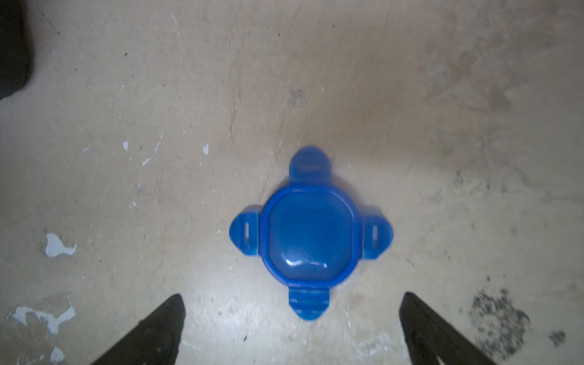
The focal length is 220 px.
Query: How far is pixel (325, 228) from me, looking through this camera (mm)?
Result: around 175 mm
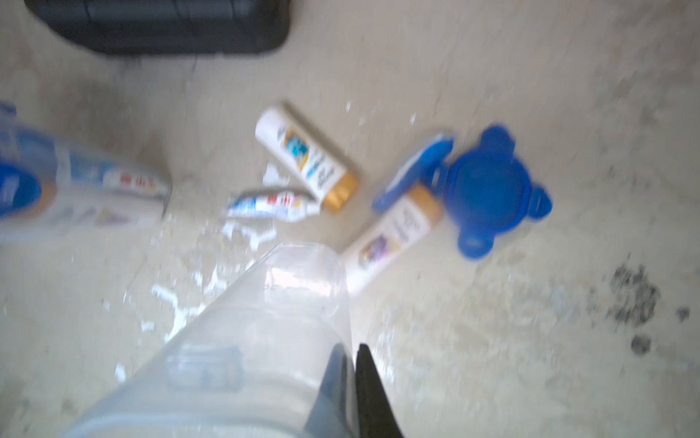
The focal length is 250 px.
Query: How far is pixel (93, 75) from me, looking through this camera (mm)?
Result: around 297 mm
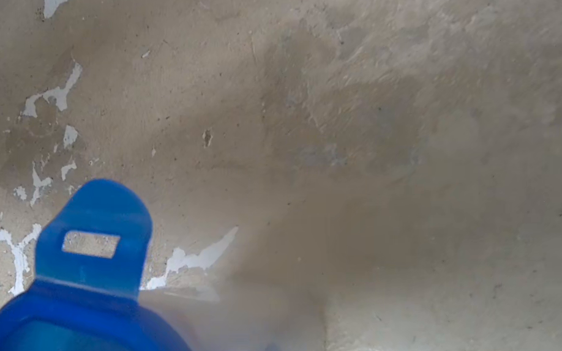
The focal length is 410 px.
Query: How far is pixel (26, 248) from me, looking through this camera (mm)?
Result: around 278 mm
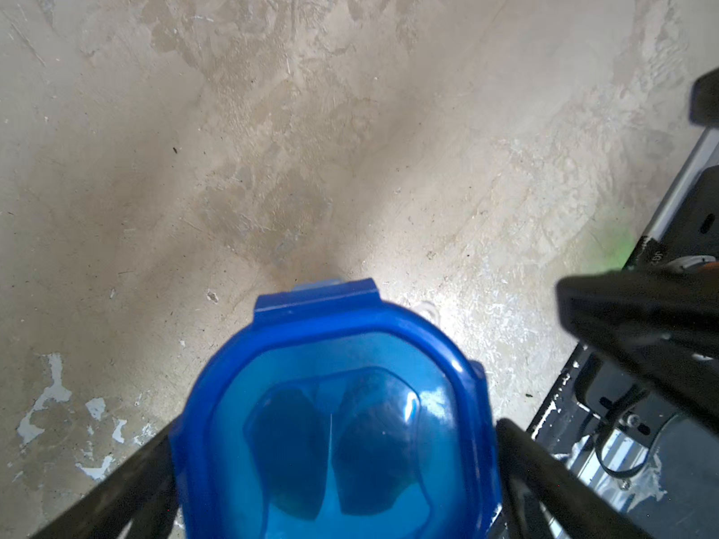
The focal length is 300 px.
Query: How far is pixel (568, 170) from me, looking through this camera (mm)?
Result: around 240 mm
